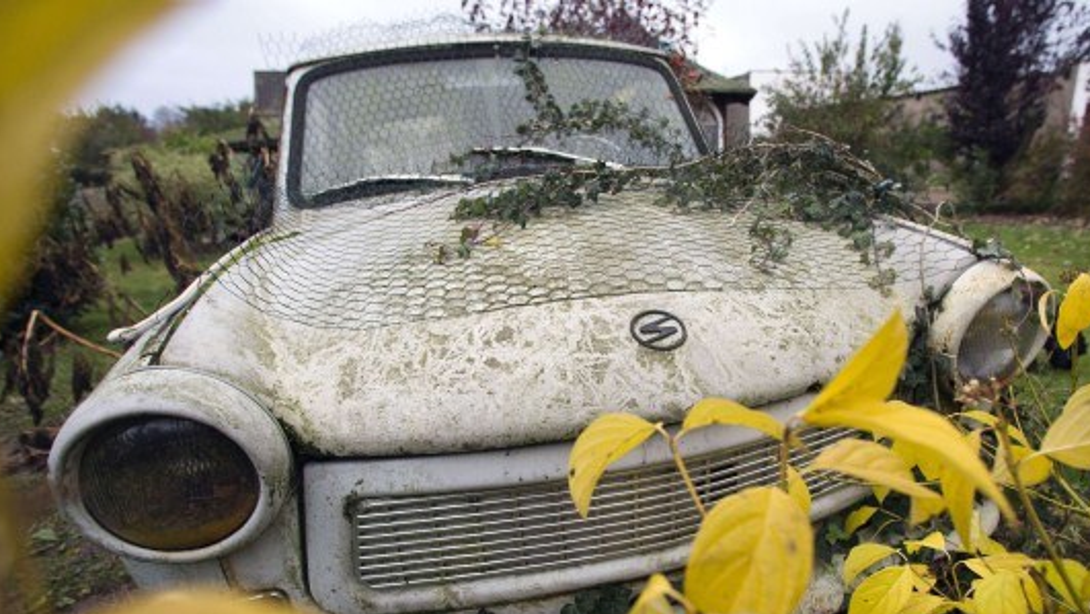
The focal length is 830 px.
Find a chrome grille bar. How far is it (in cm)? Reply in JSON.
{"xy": [553, 520], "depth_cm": 104.7}
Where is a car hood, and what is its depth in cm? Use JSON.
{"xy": [524, 321], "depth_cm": 109.2}
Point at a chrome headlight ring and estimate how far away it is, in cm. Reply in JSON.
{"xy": [990, 323], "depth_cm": 128.9}
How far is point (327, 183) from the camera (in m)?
1.72
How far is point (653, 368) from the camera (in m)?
1.05
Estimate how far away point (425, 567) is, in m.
1.05
